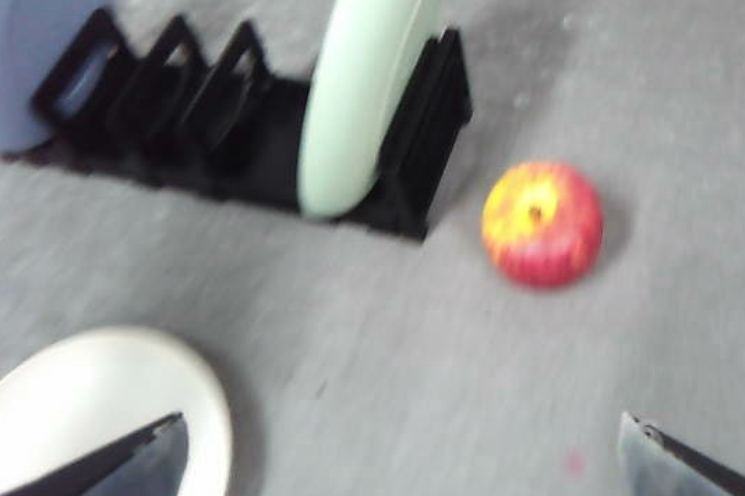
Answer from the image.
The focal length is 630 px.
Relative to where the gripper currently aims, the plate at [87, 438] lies 0.217 m to the left and 0.157 m down.
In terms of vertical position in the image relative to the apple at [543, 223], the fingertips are further down.
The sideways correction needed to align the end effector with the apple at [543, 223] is 0.070 m to the right.
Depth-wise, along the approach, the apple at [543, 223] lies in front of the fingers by 0.228 m.
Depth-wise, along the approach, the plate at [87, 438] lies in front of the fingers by 0.241 m.
